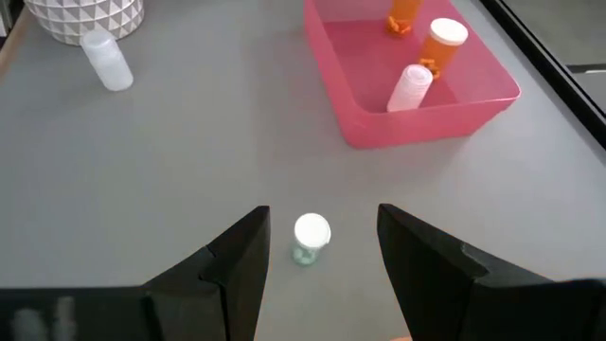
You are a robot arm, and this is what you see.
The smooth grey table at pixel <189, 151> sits 12.6in from the camera.
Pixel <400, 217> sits 3.6in from the camera.
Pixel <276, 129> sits 13.6in from the camera.
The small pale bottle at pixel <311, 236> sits 8.6in from the camera.
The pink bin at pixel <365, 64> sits 16.3in from the camera.
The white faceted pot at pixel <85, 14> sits 14.2in from the camera.
